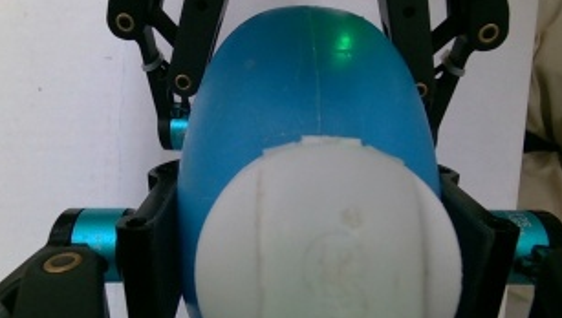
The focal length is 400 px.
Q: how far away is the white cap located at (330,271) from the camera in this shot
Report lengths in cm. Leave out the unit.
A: 5.2
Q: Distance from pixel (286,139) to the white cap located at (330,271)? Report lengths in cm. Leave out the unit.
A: 2.7
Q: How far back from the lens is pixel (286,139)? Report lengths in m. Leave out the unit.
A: 0.071
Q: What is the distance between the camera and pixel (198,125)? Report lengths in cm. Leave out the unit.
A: 8.1
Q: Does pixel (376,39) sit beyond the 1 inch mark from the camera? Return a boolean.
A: true
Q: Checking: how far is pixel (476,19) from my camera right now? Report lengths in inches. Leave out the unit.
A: 4.4
